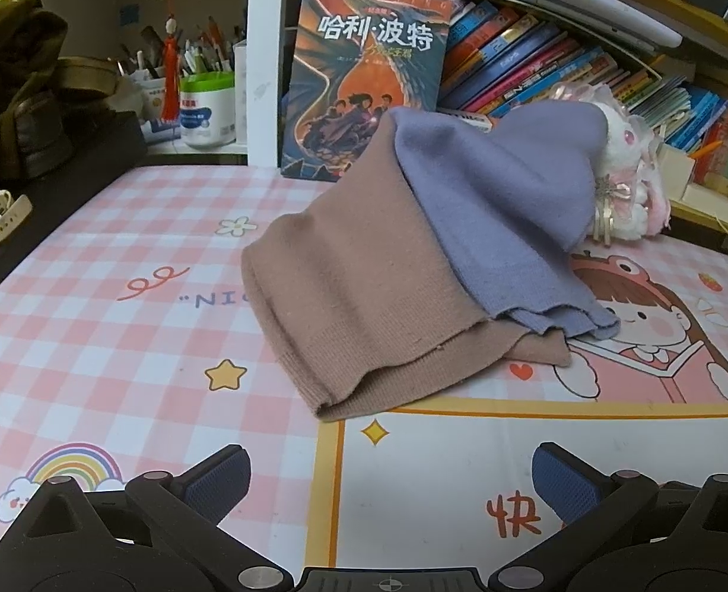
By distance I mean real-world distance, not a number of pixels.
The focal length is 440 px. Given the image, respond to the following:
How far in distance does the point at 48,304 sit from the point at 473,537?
351 mm

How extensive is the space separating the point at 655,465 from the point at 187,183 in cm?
53.0

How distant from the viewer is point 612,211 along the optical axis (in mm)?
416

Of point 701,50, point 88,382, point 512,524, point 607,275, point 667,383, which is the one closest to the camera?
point 512,524

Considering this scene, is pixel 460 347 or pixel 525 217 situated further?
pixel 525 217

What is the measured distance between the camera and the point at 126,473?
0.644 ft

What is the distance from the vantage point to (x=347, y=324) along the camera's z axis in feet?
0.878

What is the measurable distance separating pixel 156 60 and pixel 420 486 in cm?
74.6

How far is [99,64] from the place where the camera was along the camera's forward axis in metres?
0.496

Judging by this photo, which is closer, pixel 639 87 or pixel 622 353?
pixel 622 353

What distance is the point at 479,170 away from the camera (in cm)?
32.1

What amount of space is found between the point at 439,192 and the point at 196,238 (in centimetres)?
21.8

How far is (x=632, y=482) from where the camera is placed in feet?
0.264

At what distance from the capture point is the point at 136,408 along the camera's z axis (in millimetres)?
231

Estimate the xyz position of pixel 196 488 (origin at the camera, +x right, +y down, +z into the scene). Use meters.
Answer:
(-0.044, 0.048, 0.100)

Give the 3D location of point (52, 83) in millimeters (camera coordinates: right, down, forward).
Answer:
(-424, -300, 441)

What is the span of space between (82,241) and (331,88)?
30.5 centimetres

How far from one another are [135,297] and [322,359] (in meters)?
0.169

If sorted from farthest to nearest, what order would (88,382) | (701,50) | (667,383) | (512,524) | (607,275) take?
(701,50) → (607,275) → (667,383) → (88,382) → (512,524)

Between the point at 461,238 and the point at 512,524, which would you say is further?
the point at 461,238

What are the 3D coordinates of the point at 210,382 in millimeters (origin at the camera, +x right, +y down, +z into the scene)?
(-93, 50, 253)

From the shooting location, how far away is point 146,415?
0.746 feet

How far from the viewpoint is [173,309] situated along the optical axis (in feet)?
1.000
